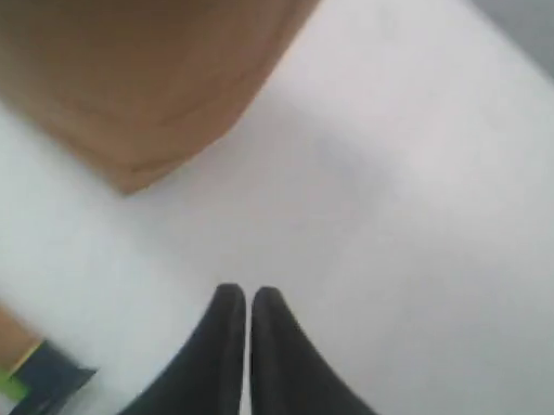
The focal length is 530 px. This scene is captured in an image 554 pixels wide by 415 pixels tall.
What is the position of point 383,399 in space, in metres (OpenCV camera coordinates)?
(0.082, 0.149, 0.425)

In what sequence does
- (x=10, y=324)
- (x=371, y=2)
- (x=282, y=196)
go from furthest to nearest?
1. (x=371, y=2)
2. (x=282, y=196)
3. (x=10, y=324)

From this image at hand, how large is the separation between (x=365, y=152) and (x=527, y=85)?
0.246 metres

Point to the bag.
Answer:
[125,57]

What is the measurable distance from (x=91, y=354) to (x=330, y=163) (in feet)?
0.831

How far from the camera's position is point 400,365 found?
0.440 meters

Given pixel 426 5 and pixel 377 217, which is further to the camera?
pixel 426 5

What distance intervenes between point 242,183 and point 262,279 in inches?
3.19

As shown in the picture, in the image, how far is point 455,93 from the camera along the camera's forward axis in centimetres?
57.1

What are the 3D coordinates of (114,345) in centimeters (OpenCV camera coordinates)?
(-11.1, 9.4, 36.3)

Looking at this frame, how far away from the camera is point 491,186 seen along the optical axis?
54.1cm

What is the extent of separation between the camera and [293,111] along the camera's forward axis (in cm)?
48.6

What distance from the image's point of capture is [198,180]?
0.428 metres

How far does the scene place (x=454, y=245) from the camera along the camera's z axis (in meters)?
0.500

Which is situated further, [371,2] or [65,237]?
[371,2]

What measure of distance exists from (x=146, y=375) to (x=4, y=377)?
88 mm

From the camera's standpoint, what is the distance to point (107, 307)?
0.371m

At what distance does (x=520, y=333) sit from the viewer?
19.42 inches
